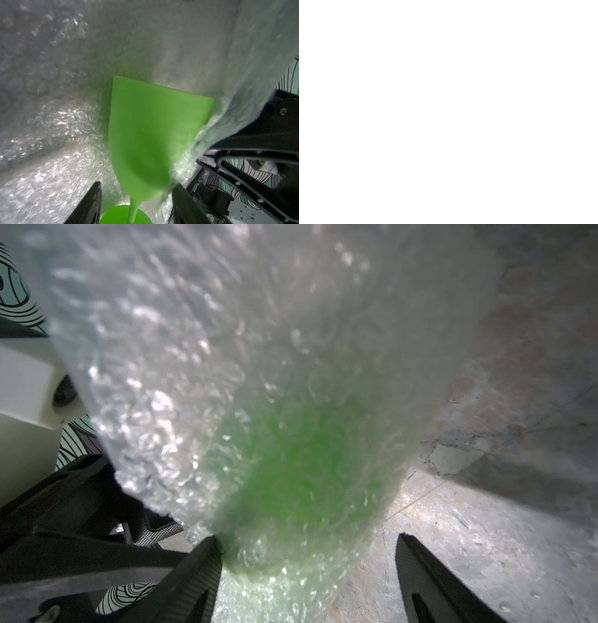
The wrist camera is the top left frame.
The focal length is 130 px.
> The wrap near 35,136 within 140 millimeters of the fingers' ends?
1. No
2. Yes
2.
